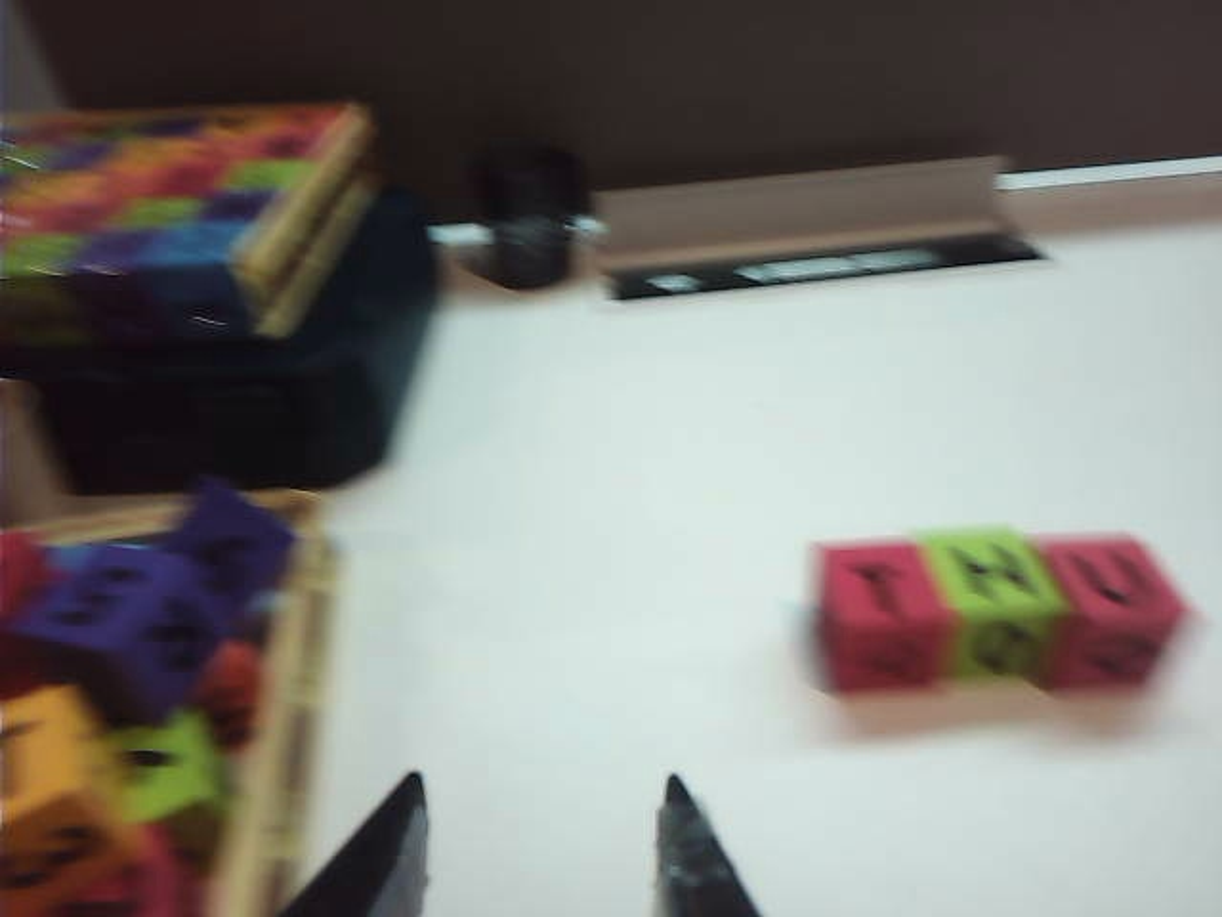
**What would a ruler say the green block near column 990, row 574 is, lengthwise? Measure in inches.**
approx. 3 inches

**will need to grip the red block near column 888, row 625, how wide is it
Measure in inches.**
approx. 2 inches

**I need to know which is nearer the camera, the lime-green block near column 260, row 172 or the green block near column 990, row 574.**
the green block

